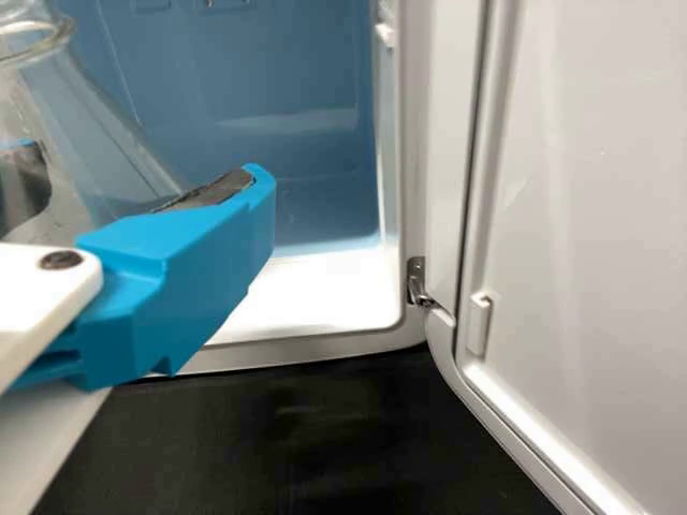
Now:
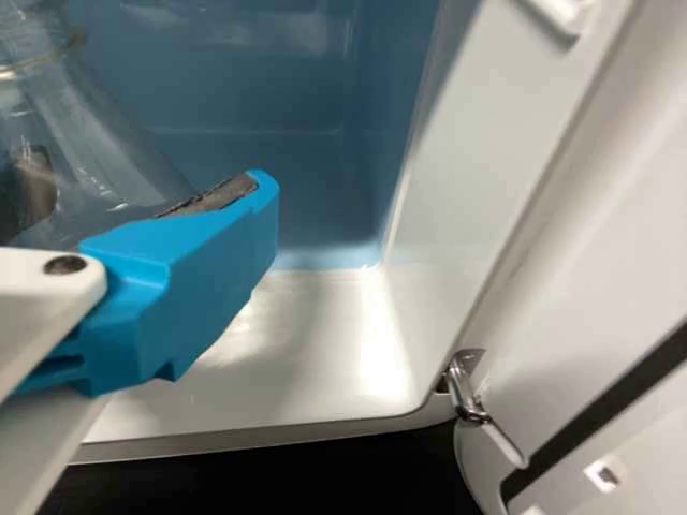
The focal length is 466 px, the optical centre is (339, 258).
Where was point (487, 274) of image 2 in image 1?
[396, 188]
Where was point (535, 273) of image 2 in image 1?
[419, 180]
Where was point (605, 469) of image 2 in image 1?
[486, 297]
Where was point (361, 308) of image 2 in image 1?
[365, 271]
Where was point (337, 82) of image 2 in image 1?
[349, 135]
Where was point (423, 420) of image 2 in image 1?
[411, 337]
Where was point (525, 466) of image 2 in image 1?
[455, 323]
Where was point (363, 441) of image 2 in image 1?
[369, 358]
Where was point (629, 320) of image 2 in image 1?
[451, 181]
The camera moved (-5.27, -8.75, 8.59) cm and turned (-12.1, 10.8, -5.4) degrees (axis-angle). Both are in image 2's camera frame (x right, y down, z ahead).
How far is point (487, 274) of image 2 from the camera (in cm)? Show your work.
Same point in image 1: (396, 188)
Lens distortion: small
Without the rotation = (396, 188) rotated by (12.1, -10.8, 5.4) degrees = (320, 85)
Shift in y = 85 − 274 = -189 px
Pixels from centre = 85 − 258 = -173 px
Depth = (focal length × move down − pixels from centre × move ahead) ÷ shift = (466 × (-8.75) − (-173) × 8.59) ÷ (-189) = (-4077.5 − (-1486.07)) ÷ (-189) = -2591.43 ÷ (-189) = 13.7 cm
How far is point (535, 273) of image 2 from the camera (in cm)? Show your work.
Same point in image 1: (419, 180)
Lens distortion: small
Without the rotation = (419, 180) rotated by (12.1, -10.8, 5.4) degrees = (344, 80)
Shift in y = 80 − 273 = -193 px
Pixels from centre = 80 − 258 = -178 px
Depth = (focal length × move down − pixels from centre × move ahead) ÷ shift = (466 × (-8.75) − (-178) × 8.59) ÷ (-193) = (-4077.5 − (-1529.02)) ÷ (-193) = -2548.48 ÷ (-193) = 13.2 cm
